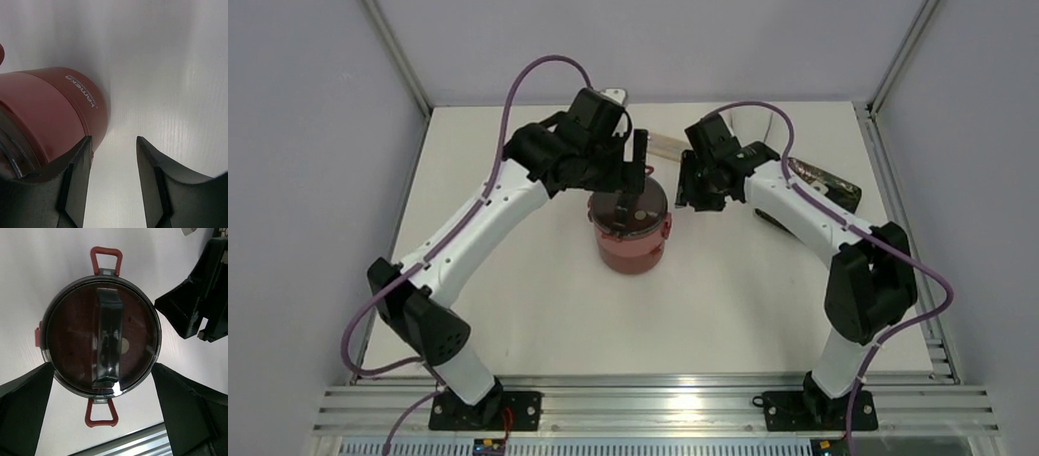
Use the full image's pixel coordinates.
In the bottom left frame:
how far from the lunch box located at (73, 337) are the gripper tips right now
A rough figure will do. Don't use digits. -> eight centimetres
